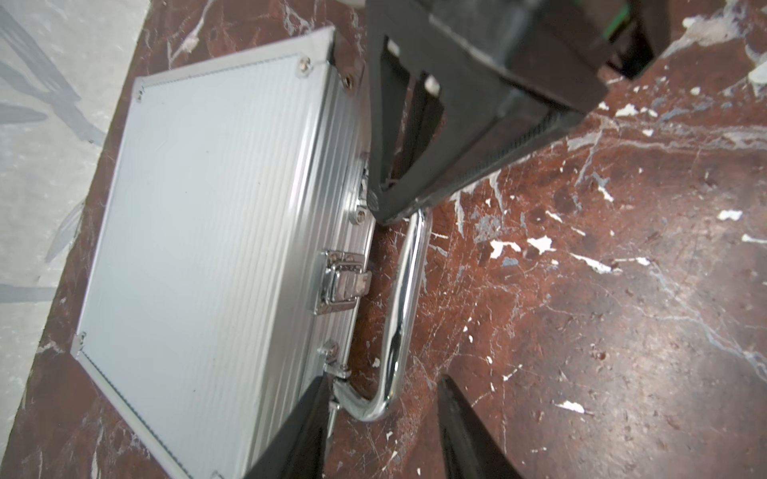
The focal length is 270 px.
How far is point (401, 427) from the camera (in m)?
0.175
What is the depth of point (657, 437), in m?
0.132
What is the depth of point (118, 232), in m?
0.198
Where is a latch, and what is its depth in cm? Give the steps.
Location: (344, 286)
Edge pixels: (340, 310), (349, 253)
Size in pixels = √((349 - 340)² + (310 - 253)²) = 58 px
Physical size ≈ 2.9 cm
Depth = focal length · physical size / size in pixels = 270 · 2.9 / 58 = 13.5 cm
